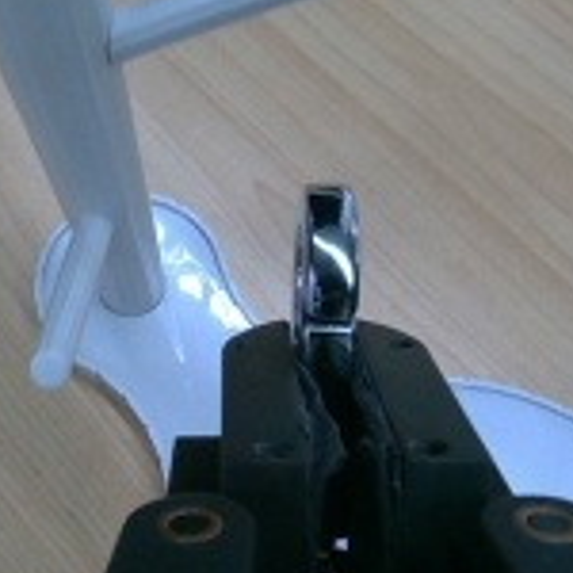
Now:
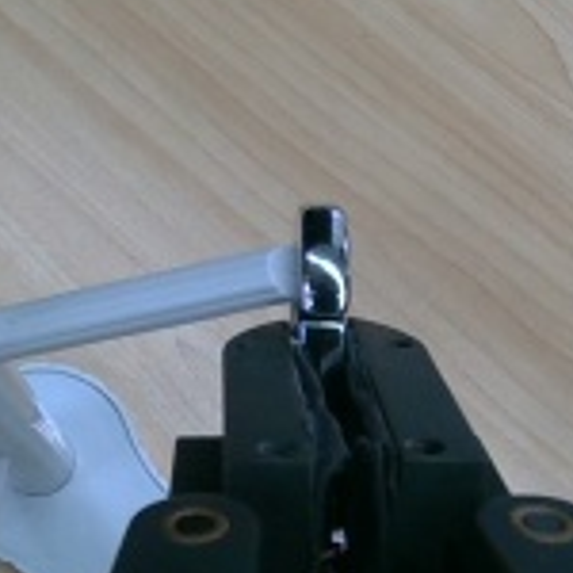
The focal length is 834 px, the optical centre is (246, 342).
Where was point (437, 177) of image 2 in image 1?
[521, 40]
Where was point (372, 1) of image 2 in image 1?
out of view
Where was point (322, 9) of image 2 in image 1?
out of view
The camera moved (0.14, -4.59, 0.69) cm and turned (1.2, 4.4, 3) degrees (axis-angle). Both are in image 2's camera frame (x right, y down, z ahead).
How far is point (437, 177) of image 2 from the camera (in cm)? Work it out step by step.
Same point in image 1: (521, 40)
Lens distortion: small
With the camera's turn undone = (521, 40) rotated by (-1.2, -4.4, -3) degrees = (435, 54)
Parallax in y = 54 - 177 = -123 px
Pixels from centre = 54 - 342 = -288 px
Depth = (focal length * move down - pixels from centre * move ahead) / parallax = (834 * (-4.59) - (-288) * 0.69) / (-123) = (-3828.06 - (-198.72)) / (-123) = -3629.34 / (-123) = 29.5 cm
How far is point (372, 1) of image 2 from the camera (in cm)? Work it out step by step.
Same point in image 1: out of view, so can't triangulate
Depth by eye ~ 31.0 cm
